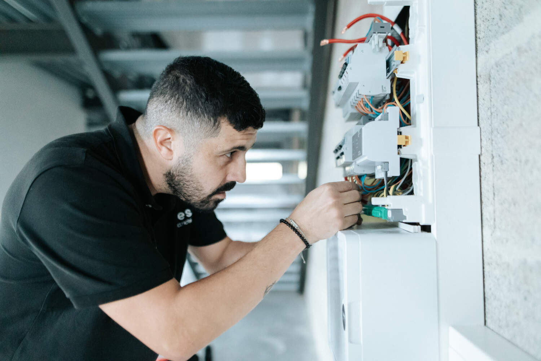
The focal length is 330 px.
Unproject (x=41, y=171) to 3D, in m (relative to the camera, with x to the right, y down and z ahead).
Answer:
(-0.46, -0.02, 0.66)

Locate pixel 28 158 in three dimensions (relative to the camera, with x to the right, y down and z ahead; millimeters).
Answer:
(-1344, -121, 1824)

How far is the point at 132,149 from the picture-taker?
2.88 feet

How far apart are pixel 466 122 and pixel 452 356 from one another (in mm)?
421

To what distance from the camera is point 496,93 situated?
0.56 m

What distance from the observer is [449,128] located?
601 mm

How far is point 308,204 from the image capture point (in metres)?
0.76

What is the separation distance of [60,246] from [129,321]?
194 mm

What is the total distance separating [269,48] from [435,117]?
3.24 m

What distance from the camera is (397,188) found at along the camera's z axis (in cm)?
72

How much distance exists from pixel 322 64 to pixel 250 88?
84 centimetres

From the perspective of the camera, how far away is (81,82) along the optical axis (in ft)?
7.75

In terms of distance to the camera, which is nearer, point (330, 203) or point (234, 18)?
point (330, 203)

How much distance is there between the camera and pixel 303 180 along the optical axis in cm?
214

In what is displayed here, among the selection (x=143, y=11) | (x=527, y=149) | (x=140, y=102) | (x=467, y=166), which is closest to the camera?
(x=527, y=149)

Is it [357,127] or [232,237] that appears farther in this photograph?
[232,237]

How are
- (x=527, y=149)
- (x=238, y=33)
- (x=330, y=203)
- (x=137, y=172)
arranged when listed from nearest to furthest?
(x=527, y=149), (x=330, y=203), (x=137, y=172), (x=238, y=33)

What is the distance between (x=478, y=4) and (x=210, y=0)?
1259mm

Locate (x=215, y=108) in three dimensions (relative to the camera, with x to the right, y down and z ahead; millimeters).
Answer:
(-137, -180, 823)

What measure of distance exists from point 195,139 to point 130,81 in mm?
2027

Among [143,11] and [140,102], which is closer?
[143,11]

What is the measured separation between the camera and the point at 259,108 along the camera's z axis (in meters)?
0.88

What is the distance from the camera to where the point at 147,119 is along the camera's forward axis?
0.91m
